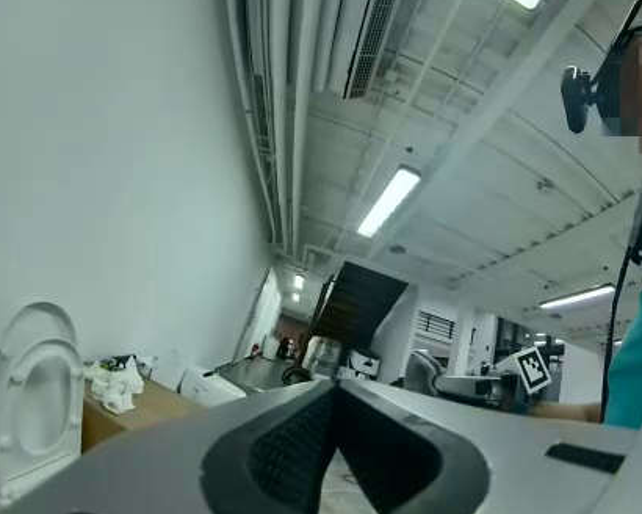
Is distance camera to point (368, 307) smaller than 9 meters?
yep
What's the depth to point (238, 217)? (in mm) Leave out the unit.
2318
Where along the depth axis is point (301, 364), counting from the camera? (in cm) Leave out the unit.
427.2
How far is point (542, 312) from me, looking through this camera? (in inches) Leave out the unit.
127.8
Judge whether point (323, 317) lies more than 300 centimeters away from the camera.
yep
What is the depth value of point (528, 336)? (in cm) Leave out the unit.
366.7
